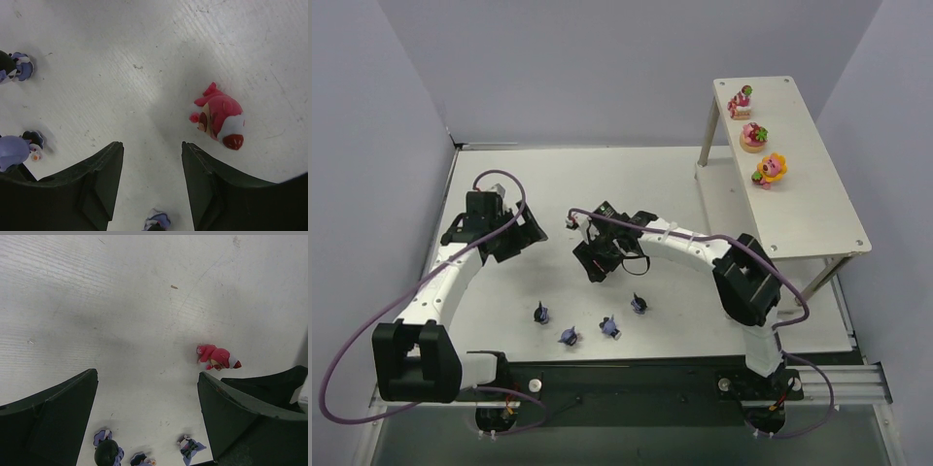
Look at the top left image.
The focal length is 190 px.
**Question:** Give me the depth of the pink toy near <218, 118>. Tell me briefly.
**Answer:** Maybe 13.5 centimeters.

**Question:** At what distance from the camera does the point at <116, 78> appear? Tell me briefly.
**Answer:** 19.9 centimeters or so.

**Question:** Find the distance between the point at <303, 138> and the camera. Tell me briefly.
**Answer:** It's roughly 17.6 centimeters from the lens.

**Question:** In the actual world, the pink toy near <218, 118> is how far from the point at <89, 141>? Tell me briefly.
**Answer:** Somewhere around 15.8 centimeters.

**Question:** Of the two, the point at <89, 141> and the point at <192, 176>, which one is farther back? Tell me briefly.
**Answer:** The point at <89, 141> lies farther out.

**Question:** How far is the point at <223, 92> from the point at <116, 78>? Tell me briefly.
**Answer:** ~10.8 centimeters

